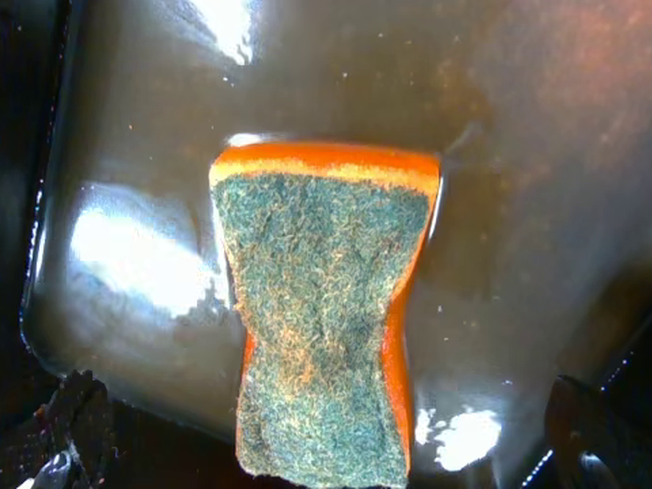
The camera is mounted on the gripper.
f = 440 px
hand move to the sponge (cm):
right: 0; up: 4; forward: 3
